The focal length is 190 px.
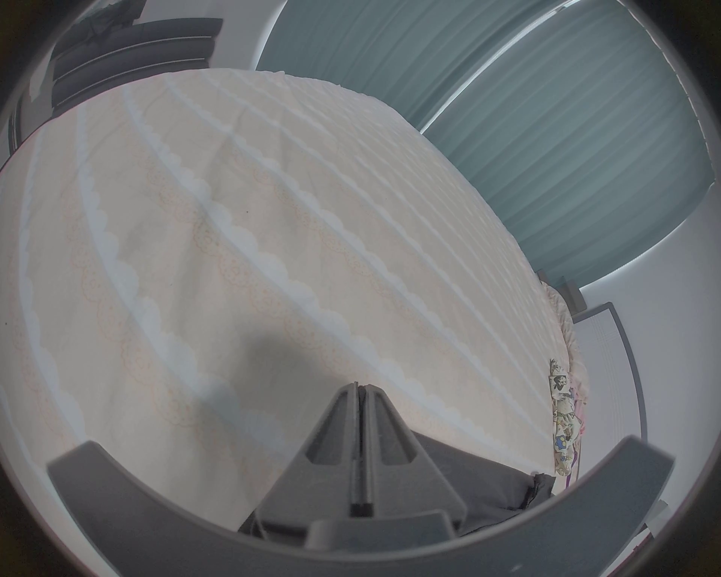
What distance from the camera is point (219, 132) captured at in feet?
0.483

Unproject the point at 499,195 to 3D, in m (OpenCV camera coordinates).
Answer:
(0.956, -0.635, 1.073)

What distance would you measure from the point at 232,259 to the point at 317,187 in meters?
0.120

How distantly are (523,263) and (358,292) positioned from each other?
3.250 feet

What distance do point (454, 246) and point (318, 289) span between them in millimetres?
269

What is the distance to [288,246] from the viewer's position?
0.462 ft

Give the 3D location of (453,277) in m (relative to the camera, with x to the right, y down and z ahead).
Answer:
(0.135, -0.016, 0.262)

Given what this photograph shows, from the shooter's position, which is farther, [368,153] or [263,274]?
[368,153]

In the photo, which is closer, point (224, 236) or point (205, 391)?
point (205, 391)

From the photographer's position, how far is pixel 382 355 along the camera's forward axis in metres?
0.145

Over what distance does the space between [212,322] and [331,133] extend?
32.6 centimetres

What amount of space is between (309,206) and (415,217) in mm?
170

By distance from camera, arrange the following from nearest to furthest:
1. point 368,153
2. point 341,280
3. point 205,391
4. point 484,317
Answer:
point 205,391, point 341,280, point 484,317, point 368,153

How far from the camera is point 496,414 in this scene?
195mm

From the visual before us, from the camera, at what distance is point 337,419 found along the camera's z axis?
6.6cm

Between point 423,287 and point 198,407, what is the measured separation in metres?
0.216

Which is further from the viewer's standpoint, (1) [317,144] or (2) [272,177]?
(1) [317,144]

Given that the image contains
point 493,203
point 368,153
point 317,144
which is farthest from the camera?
point 493,203

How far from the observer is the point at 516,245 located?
2.889 ft

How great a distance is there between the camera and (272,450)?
80 mm

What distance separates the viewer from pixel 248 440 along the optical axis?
0.077 metres

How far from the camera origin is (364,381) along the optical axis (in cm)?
12.8

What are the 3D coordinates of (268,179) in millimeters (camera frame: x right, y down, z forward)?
(-84, -100, 156)
